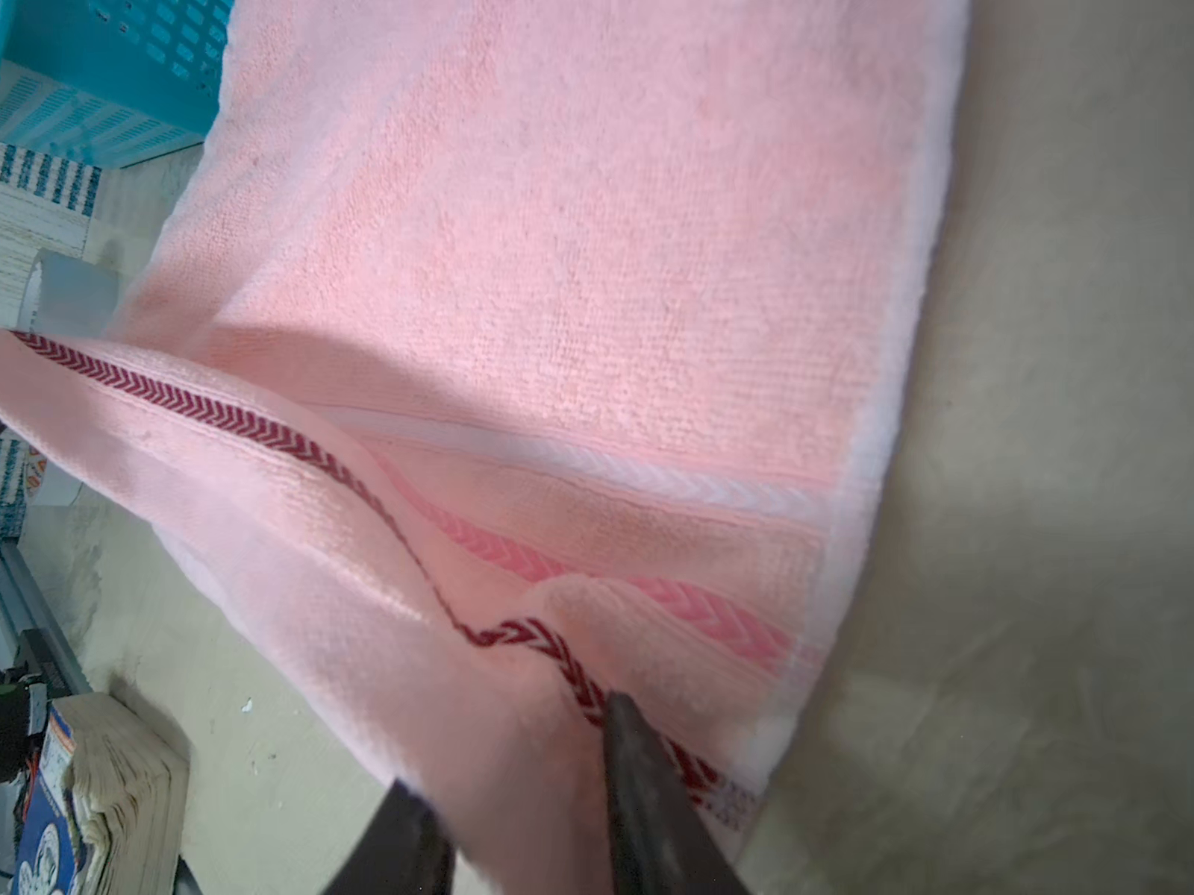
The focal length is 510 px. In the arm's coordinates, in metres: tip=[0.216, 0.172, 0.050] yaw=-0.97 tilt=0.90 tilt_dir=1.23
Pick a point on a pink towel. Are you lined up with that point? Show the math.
Pink towel: pixel (485, 402)
Going straight down, the gripper lands at: (529, 728)
Gap right in the picture ≈ -0.027 m
Gap up in the picture ≈ 0.068 m
Picture right, in the arm's axes = (cos(yaw), sin(yaw)) = (cos(-0.97), sin(-0.97)) = (0.565, -0.825)
Picture up, in the arm's axes = (-sin(yaw), cos(yaw)) = (0.825, 0.565)
Move = gap right · picture right + gap up · picture up = -0.027 · (0.565, -0.825) + 0.068 · (0.825, 0.565) = (0.041, 0.061) m
Target = tip + move = (0.216, 0.172) + (0.041, 0.061) = (0.257, 0.233) m
Length of the move = √(0.041² + 0.061²) = 0.073 m
Lined up (within 0.02 m)? 0.073 ≥ 0.02, so no
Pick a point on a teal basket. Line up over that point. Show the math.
Teal basket: pixel (87, 79)
Going straight down, the gripper lands at: (529, 728)
Gap right in the picture ≈ -0.264 m
Gap up in the picture ≈ 0.268 m
Picture right, in the arm's axes = (cos(yaw), sin(yaw)) = (cos(-0.97), sin(-0.97)) = (0.565, -0.825)
Picture up, in the arm's axes = (-sin(yaw), cos(yaw)) = (0.825, 0.565)
Move = gap right · picture right + gap up · picture up = -0.264 · (0.565, -0.825) + 0.268 · (0.825, 0.565) = (0.072, 0.369) m
Target = tip + move = (0.216, 0.172) + (0.072, 0.369) = (0.288, 0.541) m
Length of the move = √(0.072² + 0.369²) = 0.376 m
Lined up to begin with (within 0.02 m)? 0.376 ≥ 0.02, so no
